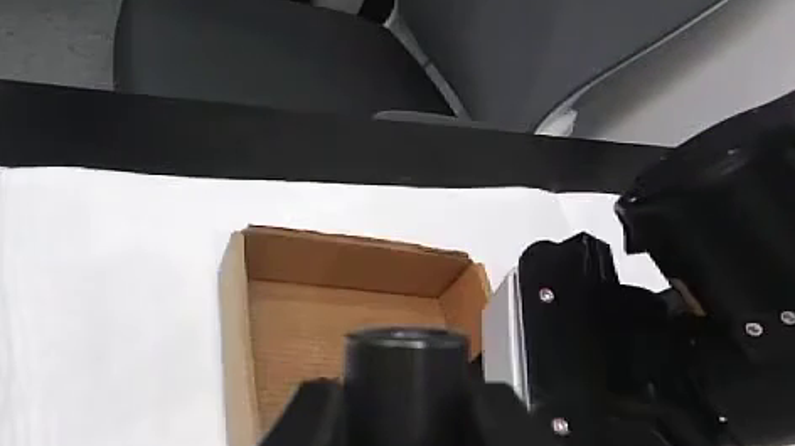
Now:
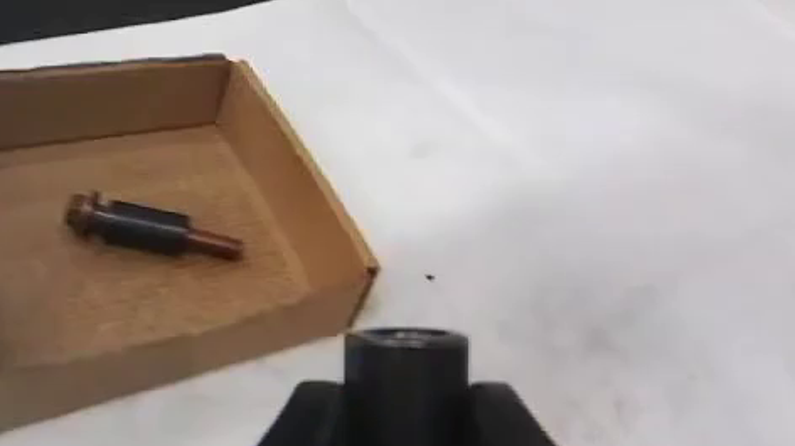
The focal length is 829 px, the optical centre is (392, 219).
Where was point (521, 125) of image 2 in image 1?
hidden
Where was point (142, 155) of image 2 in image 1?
[382, 313]
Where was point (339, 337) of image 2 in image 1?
out of view
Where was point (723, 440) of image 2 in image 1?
out of view
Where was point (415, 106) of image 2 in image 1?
hidden
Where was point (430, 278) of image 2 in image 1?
out of view
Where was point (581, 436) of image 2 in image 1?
out of view
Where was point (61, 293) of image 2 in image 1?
hidden
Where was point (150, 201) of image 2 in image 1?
hidden
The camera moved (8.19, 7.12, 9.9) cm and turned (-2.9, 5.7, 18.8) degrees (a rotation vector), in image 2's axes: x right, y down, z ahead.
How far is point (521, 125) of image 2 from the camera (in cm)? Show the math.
Same point in image 1: hidden, so can't triangulate
Depth by eye ≈ 51.9 cm
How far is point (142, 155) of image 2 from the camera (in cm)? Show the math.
Same point in image 1: (382, 313)
Lens distortion: small
With the camera's turn undone = (382, 313) rotated by (2.9, -5.7, -18.8) degrees = (325, 283)
Parallax in x = 325 - 142 = 183 px
Pixels from centre = 325 - 392 = -67 px
Depth = (focal length · move right - pixels from centre · move ahead) / parallax = (829 · 8.19 - (-67) · 9.9) / 183 = (6789.51 - (-663.3)) / 183 = 7452.81 / 183 = 40.7 cm
